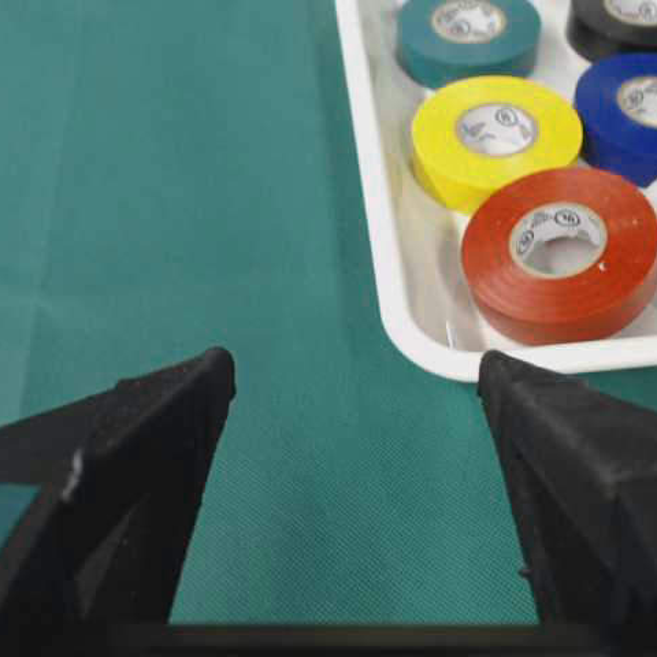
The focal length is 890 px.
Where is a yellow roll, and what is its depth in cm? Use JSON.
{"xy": [492, 130], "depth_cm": 40.9}
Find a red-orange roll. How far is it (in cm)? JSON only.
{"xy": [534, 307], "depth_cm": 32.2}
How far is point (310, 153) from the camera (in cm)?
41.0
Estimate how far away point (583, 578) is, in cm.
11.9
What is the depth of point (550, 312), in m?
0.319
